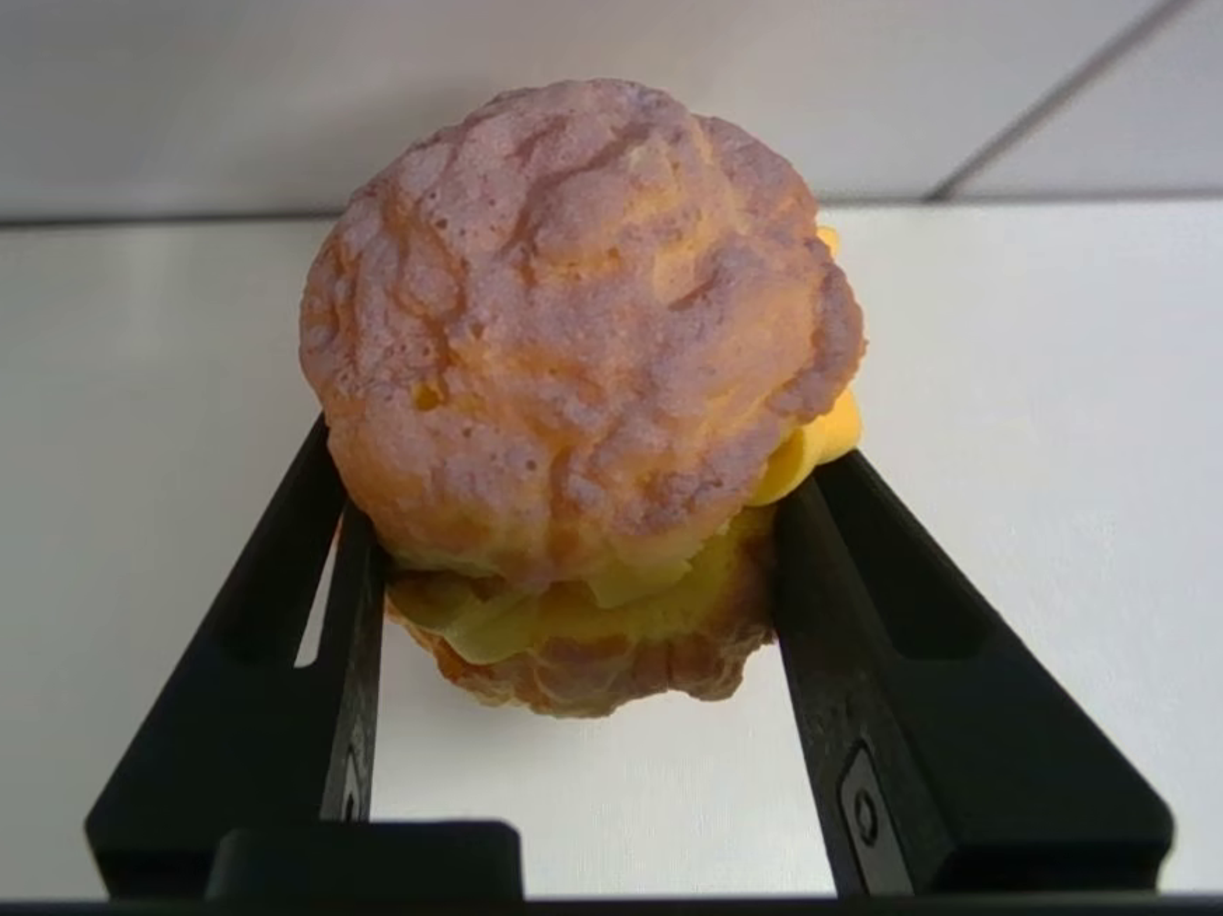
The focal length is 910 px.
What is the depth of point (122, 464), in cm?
18.3
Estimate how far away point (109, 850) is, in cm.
7.0
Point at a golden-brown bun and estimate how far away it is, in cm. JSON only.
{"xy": [584, 318], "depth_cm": 9.2}
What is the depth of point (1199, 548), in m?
0.179
